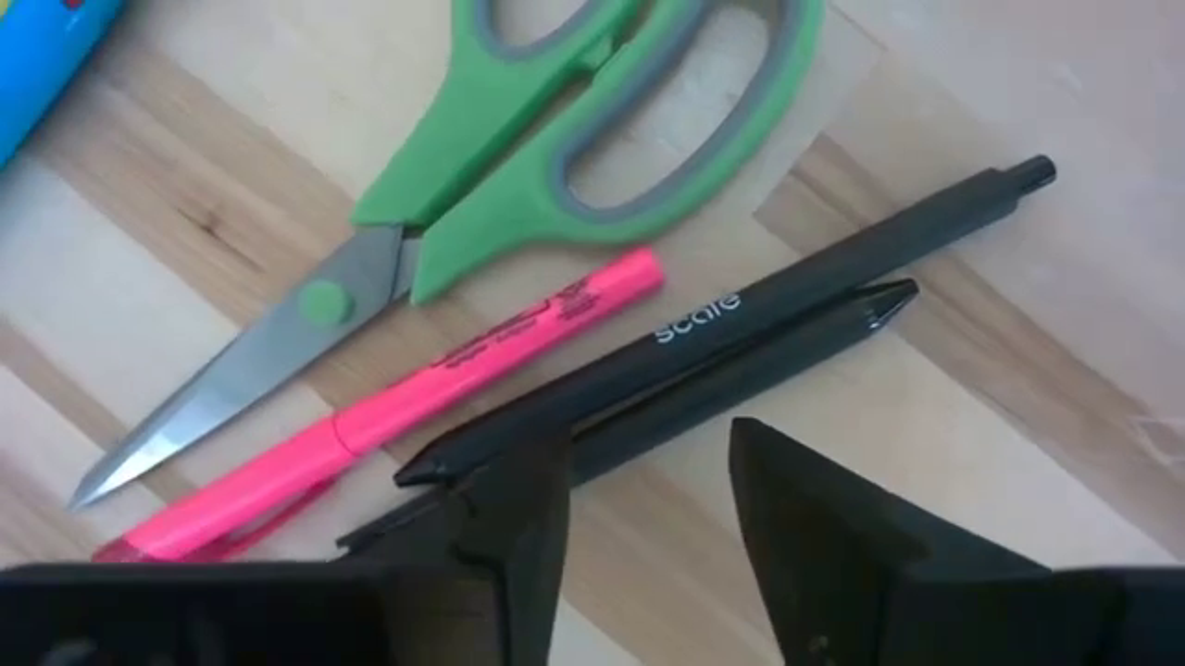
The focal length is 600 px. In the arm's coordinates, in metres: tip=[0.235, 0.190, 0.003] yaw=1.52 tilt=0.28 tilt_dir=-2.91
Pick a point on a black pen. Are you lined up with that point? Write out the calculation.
Black pen: at (743, 317)
Where the gripper would land: (652, 423)
Error right in the picture ≈ 0.018 m
Error up in the picture ≈ 0.022 m
Picture right, in the arm's axes = (cos(yaw), sin(yaw)) = (cos(1.52), sin(1.52)) = (0.051, 0.999)
Picture up, in the arm's axes = (-sin(yaw), cos(yaw)) = (-0.999, 0.051)
Move = error right × picture right + error up × picture up = 0.018 × (0.051, 0.999) + 0.022 × (-0.999, 0.051) = (-0.021, 0.019) m
New position = tip + move = (0.235, 0.190) + (-0.021, 0.019) = (0.214, 0.209) m
Distance to move = √((-0.021)² + 0.019²) = 0.028 m
Lined up (within 0.02 m)? 0.028 ≥ 0.02, so no
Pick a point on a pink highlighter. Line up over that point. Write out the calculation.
Pink highlighter: at (426, 400)
Where the gripper would land: (652, 423)
Error right in the picture ≈ -0.046 m
Error up in the picture ≈ 0.005 m
Picture right, in the arm's axes = (cos(yaw), sin(yaw)) = (cos(1.52), sin(1.52)) = (0.051, 0.999)
Picture up, in the arm's axes = (-sin(yaw), cos(yaw)) = (-0.999, 0.051)
Move = error right × picture right + error up × picture up = -0.046 × (0.051, 0.999) + 0.005 × (-0.999, 0.051) = (-0.007, -0.046) m
New position = tip + move = (0.235, 0.190) + (-0.007, -0.046) = (0.228, 0.144) m
Distance to move = √((-0.007)² + (-0.046)²) = 0.047 m
Already lined up (within 0.02 m)? 0.047 ≥ 0.02, so no
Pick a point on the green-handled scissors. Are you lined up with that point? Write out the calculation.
Green-handled scissors: at (554, 128)
Where the gripper would land: (652, 423)
Error right in the picture ≈ -0.019 m
Error up in the picture ≈ 0.058 m
Picture right, in the arm's axes = (cos(yaw), sin(yaw)) = (cos(1.52), sin(1.52)) = (0.051, 0.999)
Picture up, in the arm's axes = (-sin(yaw), cos(yaw)) = (-0.999, 0.051)
Move = error right × picture right + error up × picture up = -0.019 × (0.051, 0.999) + 0.058 × (-0.999, 0.051) = (-0.059, -0.016) m
New position = tip + move = (0.235, 0.190) + (-0.059, -0.016) = (0.176, 0.174) m
Distance to move = √((-0.059)² + (-0.016)²) = 0.061 m
Lined up (within 0.02 m)? 0.061 ≥ 0.02, so no
